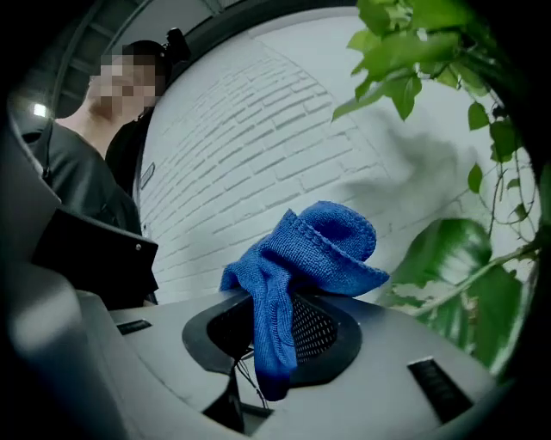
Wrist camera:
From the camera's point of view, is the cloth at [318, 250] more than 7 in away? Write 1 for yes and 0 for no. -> 0
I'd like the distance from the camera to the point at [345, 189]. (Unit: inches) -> 13.6 in
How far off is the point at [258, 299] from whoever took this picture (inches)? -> 3.2 in
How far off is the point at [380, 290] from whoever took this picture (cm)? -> 28.8 cm
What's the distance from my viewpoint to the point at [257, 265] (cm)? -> 9.3 cm
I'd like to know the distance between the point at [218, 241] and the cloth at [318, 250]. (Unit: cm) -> 49.1 cm
